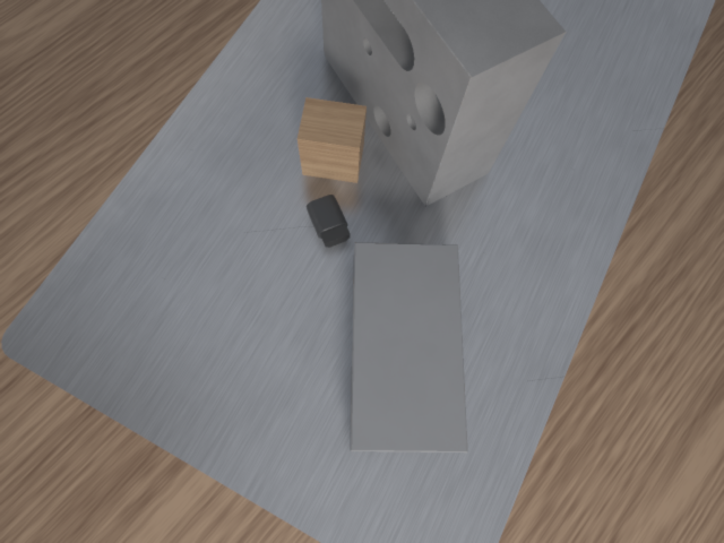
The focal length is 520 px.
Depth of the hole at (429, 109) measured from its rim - 1.5 cm
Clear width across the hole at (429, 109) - 3.4 cm
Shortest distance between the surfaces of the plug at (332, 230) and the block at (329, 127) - 1.9 cm
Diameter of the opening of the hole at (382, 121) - 2.6 cm
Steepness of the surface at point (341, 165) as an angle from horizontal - 90 degrees
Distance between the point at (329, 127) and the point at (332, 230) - 7.4 cm
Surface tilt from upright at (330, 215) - 89 degrees
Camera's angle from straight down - 18 degrees
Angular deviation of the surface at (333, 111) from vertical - 90 degrees
